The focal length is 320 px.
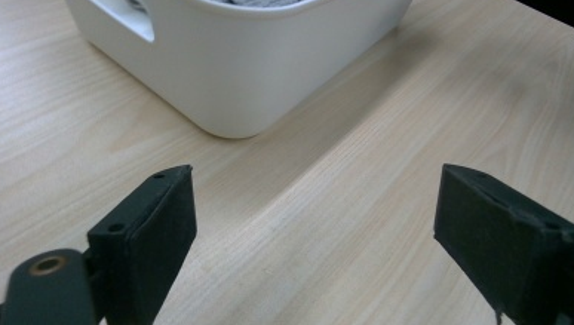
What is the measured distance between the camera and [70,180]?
0.174m

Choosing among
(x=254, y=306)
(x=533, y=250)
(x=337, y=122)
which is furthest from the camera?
(x=337, y=122)

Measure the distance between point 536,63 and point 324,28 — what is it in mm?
292

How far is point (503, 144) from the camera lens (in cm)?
25.6

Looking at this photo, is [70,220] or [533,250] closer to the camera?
[533,250]

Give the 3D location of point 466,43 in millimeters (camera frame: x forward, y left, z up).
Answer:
(342, -194, 128)

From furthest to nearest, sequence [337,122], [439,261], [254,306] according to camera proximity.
[337,122]
[439,261]
[254,306]

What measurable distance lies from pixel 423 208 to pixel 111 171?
189 mm

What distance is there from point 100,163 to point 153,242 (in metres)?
0.135

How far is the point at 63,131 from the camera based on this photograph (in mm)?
193

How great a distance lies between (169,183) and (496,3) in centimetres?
49.9

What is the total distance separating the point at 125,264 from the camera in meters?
0.064

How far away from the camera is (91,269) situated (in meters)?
0.065

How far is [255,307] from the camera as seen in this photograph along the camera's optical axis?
153mm

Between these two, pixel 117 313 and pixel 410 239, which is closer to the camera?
pixel 117 313

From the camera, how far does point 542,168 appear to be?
0.809 feet

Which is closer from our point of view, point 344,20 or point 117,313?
point 117,313

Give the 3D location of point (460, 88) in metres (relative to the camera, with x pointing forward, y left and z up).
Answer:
(0.292, -0.159, 0.068)

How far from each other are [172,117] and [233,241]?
95mm

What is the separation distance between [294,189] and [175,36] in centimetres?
10.6

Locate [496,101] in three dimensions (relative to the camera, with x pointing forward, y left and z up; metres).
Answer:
(0.289, -0.191, 0.056)

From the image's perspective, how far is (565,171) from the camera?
24.9 centimetres

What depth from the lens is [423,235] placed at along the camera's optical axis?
194mm
